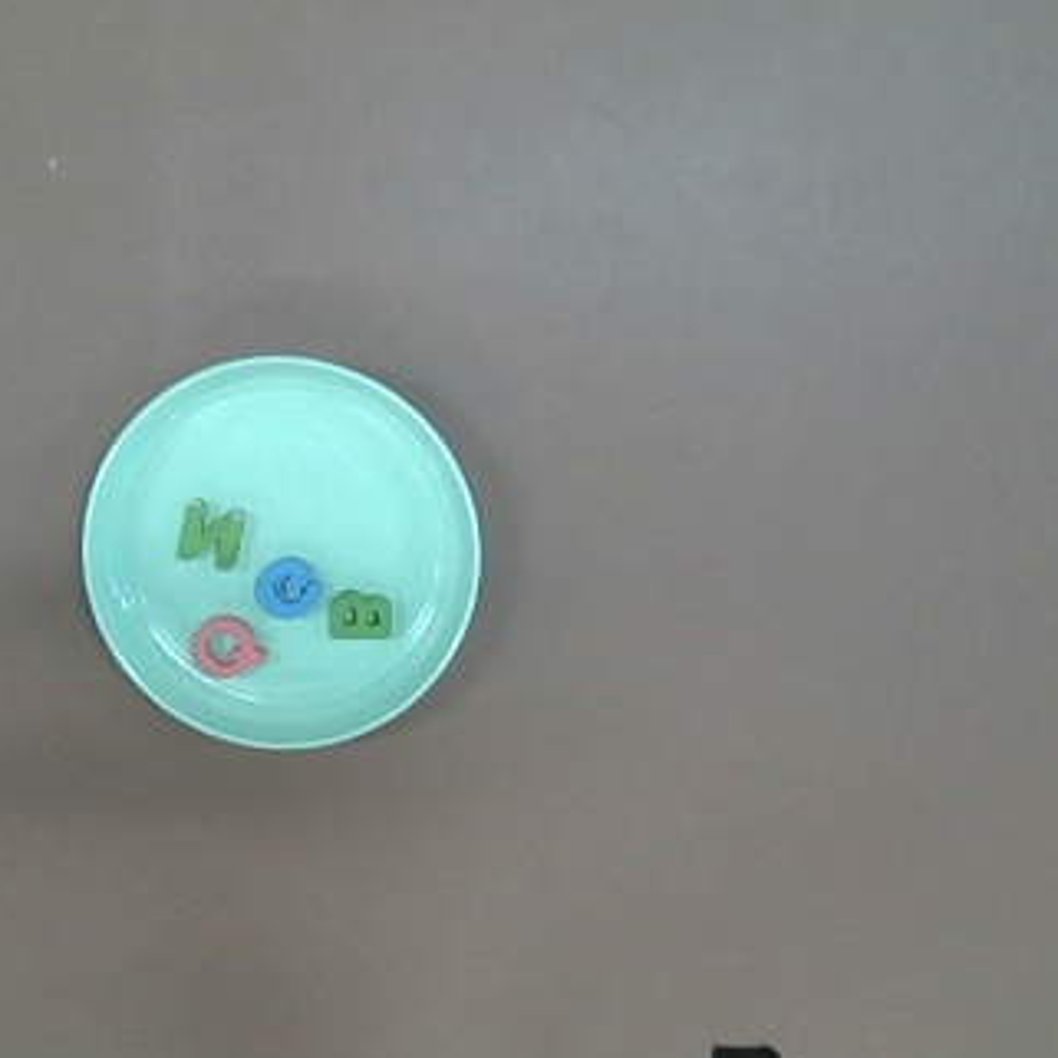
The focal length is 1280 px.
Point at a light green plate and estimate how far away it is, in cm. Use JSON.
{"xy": [285, 552], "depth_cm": 65.9}
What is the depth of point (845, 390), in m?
0.643
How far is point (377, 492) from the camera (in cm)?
65.2
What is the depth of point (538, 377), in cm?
64.4
